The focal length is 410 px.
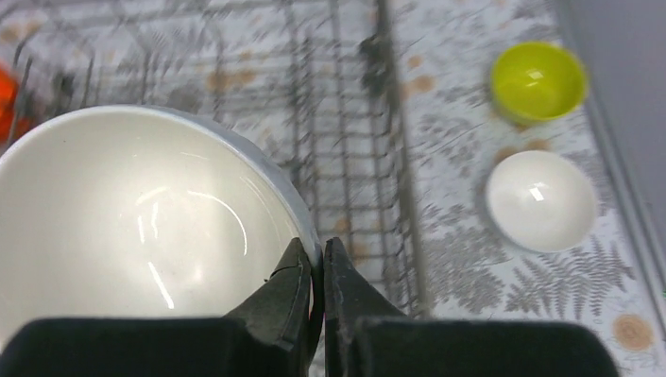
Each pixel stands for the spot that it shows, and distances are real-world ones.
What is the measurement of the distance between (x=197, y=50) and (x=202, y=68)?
35 mm

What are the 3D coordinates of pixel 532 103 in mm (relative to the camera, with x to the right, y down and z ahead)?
(269, -115, 561)

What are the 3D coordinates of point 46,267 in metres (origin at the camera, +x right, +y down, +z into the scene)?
(-0.110, 0.030, 0.152)

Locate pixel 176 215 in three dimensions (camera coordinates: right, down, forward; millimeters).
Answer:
(-66, 12, 170)

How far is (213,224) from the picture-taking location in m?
0.171

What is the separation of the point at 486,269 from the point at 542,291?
2.69 inches

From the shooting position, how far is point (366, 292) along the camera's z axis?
0.303ft

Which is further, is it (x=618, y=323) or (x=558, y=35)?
(x=558, y=35)

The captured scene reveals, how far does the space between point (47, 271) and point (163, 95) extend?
0.509m

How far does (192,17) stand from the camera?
0.654 m

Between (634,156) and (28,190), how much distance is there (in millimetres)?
661

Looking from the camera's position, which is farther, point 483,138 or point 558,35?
point 558,35

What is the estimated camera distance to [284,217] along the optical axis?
152mm

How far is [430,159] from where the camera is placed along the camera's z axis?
0.550 m

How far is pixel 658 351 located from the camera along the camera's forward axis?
0.459 m

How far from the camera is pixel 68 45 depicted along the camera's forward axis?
0.651 m

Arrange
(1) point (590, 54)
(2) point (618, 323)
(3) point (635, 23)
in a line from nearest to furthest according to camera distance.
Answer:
(2) point (618, 323)
(3) point (635, 23)
(1) point (590, 54)

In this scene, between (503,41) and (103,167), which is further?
(503,41)

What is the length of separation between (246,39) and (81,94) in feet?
0.882

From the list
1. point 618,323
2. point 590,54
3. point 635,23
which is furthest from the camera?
point 590,54

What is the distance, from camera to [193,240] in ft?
0.567

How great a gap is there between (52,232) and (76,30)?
0.659 meters

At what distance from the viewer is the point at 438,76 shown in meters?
0.591
